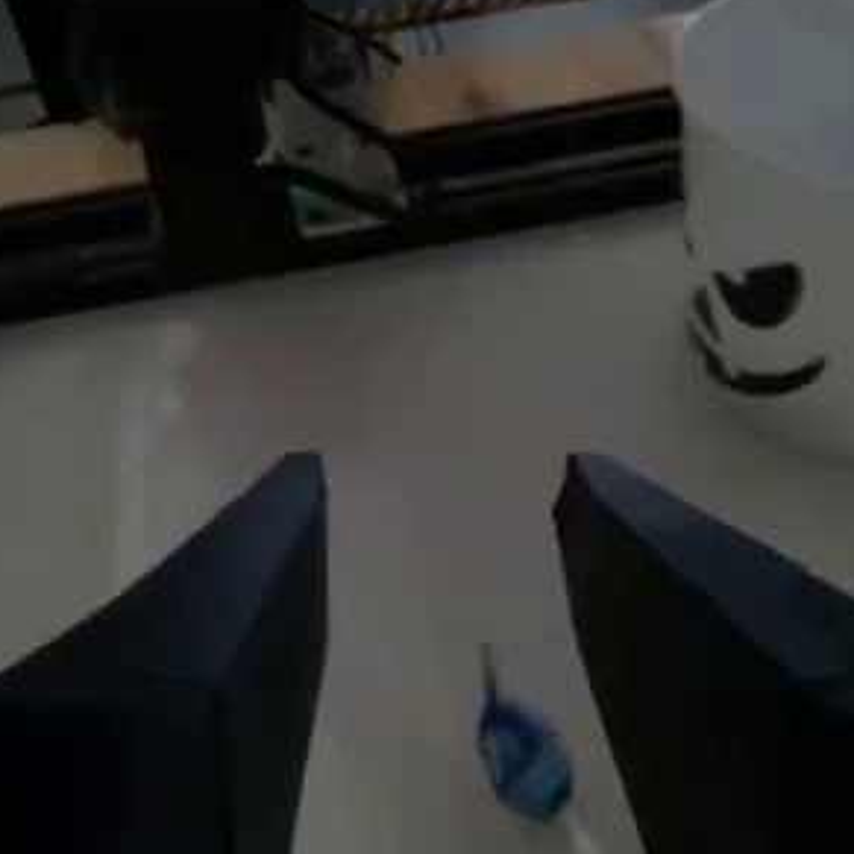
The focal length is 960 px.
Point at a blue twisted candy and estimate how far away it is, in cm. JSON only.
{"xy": [523, 758], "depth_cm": 25.0}
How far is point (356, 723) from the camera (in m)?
0.275
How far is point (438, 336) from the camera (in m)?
0.395
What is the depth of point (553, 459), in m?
0.339
